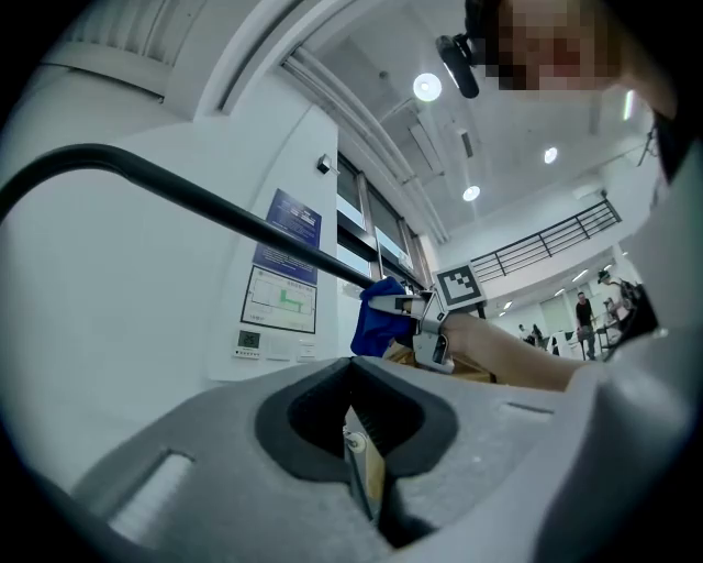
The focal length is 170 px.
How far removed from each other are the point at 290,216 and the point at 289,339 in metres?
0.572

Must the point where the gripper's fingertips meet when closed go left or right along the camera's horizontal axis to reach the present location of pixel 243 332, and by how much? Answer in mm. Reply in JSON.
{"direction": "left", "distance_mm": 347}

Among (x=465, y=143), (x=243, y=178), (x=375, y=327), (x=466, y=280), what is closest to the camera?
(x=466, y=280)

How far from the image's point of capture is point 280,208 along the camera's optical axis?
73.1 cm

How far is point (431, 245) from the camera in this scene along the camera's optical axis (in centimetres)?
443.6

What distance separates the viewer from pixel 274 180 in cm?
75.6

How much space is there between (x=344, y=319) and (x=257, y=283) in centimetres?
85.2

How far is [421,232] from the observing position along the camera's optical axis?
15.207 feet

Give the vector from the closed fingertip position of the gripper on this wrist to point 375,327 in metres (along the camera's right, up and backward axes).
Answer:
(0.033, -0.029, -0.169)

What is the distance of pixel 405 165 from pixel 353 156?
1159 millimetres

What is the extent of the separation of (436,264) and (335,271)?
14.922 ft

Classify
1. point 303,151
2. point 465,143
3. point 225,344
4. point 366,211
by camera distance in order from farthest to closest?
point 465,143 > point 366,211 > point 303,151 > point 225,344

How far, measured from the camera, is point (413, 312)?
250 mm

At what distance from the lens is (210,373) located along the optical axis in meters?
0.348

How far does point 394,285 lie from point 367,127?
343.4 cm

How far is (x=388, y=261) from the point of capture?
2.175m

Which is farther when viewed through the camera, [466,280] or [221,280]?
[221,280]

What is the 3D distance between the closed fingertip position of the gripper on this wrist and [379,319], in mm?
180

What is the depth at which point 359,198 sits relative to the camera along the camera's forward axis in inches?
100.64

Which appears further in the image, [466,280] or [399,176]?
[399,176]

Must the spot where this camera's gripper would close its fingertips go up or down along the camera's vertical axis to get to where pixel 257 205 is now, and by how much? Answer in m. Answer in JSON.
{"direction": "up", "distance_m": 0.382}

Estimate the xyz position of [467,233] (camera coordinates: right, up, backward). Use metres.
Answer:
(3.809, 1.500, -4.701)

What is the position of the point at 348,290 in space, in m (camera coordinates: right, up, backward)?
(-0.023, -0.105, -1.494)

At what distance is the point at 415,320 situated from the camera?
0.269 metres

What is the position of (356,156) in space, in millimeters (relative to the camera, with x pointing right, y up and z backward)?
(95, 2258, -2646)

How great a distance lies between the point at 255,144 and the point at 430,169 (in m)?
4.193

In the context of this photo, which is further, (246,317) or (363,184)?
(363,184)
